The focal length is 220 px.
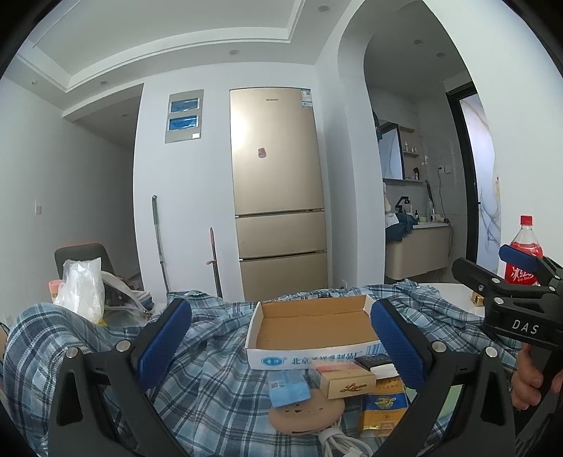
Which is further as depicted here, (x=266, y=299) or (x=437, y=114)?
(x=437, y=114)

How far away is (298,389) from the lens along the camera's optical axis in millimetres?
184

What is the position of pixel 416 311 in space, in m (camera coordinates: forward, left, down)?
(0.368, -0.280, 0.156)

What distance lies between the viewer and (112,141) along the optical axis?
2.490 meters

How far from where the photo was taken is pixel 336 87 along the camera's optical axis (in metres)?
1.368

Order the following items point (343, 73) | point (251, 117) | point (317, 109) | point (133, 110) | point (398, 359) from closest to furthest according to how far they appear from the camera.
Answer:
point (398, 359) < point (251, 117) < point (343, 73) < point (317, 109) < point (133, 110)

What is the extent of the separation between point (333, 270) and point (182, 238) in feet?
4.340

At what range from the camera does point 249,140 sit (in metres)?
1.169

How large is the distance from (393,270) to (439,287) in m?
1.115

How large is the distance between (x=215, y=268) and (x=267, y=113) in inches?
41.27

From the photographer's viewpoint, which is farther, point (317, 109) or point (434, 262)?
point (317, 109)

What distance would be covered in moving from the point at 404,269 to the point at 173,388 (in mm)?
1699

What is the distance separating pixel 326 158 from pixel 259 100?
0.851 metres

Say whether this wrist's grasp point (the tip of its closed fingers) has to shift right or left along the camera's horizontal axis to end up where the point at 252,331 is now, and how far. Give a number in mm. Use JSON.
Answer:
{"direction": "left", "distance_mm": 49}

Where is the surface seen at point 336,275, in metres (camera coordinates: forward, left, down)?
(1.813, -0.473, 0.328)

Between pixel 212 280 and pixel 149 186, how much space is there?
97.0cm

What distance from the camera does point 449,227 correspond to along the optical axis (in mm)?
1516

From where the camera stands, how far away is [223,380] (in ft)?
0.775

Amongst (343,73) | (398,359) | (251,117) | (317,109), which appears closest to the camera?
(398,359)

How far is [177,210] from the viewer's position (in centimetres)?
161.8

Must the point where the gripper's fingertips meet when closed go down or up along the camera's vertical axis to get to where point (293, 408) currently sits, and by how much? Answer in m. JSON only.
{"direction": "down", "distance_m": 0.150}

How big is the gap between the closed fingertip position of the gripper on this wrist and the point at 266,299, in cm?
119.6

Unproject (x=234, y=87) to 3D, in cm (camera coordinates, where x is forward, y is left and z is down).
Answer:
(158.2, 42.5, -135.6)

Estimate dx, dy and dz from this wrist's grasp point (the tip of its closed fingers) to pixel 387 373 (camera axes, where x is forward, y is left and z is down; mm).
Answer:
(72, -130, 133)

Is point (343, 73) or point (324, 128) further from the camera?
point (324, 128)

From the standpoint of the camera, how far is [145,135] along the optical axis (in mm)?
1497

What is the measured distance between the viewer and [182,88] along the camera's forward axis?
149.6 cm
